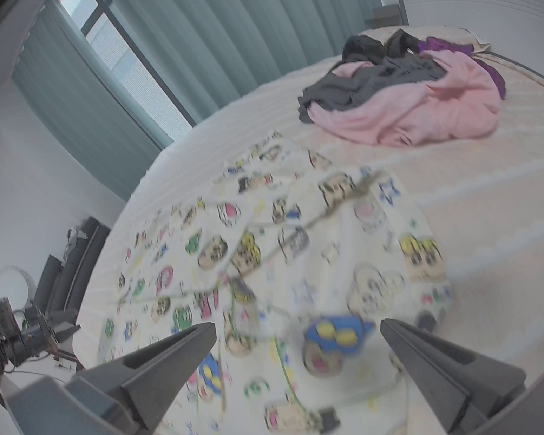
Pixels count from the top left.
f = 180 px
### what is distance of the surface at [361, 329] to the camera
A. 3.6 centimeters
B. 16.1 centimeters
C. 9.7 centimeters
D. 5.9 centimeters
C.

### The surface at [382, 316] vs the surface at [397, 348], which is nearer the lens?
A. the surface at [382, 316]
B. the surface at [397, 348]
B.

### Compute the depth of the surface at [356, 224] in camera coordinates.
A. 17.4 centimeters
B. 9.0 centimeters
A.

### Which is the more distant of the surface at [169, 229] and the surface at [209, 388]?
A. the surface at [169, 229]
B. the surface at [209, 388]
A.

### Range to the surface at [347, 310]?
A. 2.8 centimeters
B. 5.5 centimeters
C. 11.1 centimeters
C.

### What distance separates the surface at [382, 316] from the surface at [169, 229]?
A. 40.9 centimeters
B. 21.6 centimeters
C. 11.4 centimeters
A.

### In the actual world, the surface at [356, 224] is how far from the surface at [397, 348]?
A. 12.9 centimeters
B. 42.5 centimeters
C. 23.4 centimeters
A.

